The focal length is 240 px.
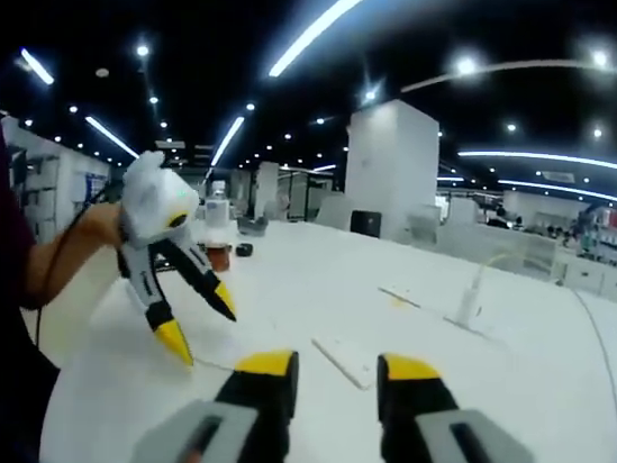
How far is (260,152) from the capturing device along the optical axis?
5.75m

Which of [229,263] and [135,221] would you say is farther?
[229,263]

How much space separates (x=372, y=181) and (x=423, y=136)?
109.5 cm

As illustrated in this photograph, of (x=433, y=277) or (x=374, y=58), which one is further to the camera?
(x=374, y=58)

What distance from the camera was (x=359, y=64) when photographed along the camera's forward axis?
241.0 cm

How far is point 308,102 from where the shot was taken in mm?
3561

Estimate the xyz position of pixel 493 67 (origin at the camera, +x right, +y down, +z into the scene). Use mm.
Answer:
(1900, -1826, 1473)

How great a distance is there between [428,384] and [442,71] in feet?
10.83

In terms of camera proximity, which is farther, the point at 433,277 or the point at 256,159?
the point at 256,159

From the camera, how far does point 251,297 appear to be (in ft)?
1.36

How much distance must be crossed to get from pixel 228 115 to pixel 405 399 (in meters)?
4.83

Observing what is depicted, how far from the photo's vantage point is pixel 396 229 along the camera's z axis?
9.792 feet

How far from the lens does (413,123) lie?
2960 mm

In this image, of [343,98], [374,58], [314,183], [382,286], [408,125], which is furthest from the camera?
[314,183]

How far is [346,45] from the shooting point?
82.11 inches

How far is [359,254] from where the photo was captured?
816 mm

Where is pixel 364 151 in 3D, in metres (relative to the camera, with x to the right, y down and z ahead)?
(0.840, -1.246, 3.422)

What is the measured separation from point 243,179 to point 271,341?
6.19m

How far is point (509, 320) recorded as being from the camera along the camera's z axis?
0.29 m

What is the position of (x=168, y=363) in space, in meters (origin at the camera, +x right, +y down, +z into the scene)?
(-0.164, 0.144, 0.202)

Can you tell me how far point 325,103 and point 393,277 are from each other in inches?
146.58

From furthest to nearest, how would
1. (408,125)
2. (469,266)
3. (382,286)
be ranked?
(408,125) → (469,266) → (382,286)

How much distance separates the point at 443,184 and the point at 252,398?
5.93 m
